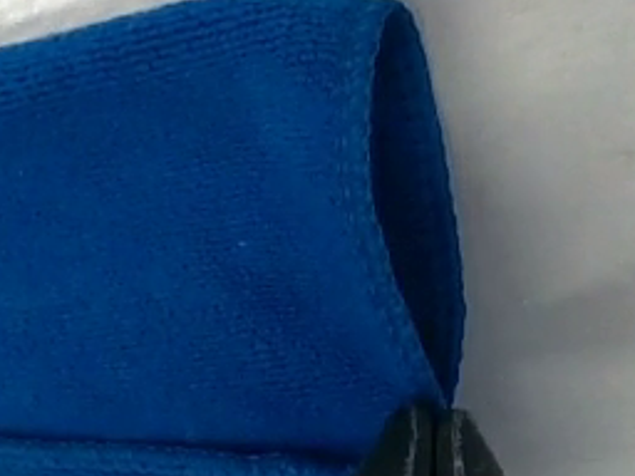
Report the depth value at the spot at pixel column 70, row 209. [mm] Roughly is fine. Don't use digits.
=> one hundred sixty-six millimetres
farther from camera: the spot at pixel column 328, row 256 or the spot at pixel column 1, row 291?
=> the spot at pixel column 1, row 291
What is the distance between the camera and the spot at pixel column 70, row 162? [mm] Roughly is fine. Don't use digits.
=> one hundred sixty-two millimetres
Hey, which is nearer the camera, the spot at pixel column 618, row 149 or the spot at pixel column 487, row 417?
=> the spot at pixel column 618, row 149
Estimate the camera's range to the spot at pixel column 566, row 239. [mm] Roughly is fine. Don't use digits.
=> one hundred fifty millimetres
